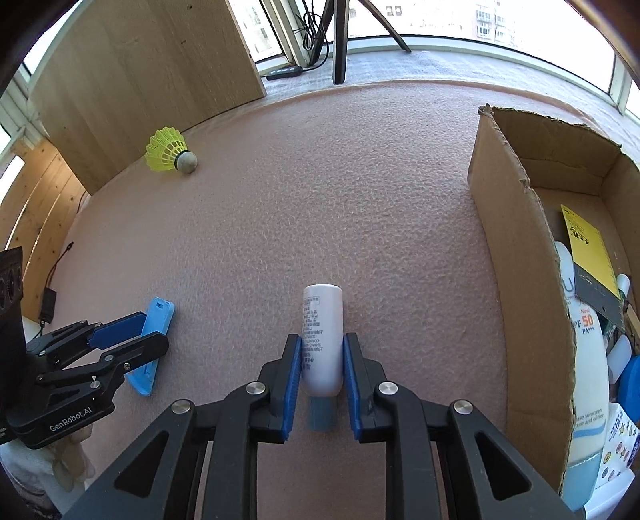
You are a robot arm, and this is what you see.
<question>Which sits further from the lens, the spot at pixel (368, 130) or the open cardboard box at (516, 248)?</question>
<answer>the spot at pixel (368, 130)</answer>
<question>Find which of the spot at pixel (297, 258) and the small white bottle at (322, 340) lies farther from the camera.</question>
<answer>the spot at pixel (297, 258)</answer>
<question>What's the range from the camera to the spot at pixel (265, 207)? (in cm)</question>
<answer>approx. 18.3 cm</answer>
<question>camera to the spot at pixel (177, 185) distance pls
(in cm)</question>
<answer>approx. 24.4 cm</answer>
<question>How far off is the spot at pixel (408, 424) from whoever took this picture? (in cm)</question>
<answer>approx. 6.0 cm</answer>
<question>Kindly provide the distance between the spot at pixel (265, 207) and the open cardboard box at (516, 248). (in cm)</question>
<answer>approx. 16.9 cm</answer>
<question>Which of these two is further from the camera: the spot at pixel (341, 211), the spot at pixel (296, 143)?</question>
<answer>the spot at pixel (296, 143)</answer>
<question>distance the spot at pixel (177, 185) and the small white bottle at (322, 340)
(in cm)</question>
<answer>approx. 25.9 cm</answer>
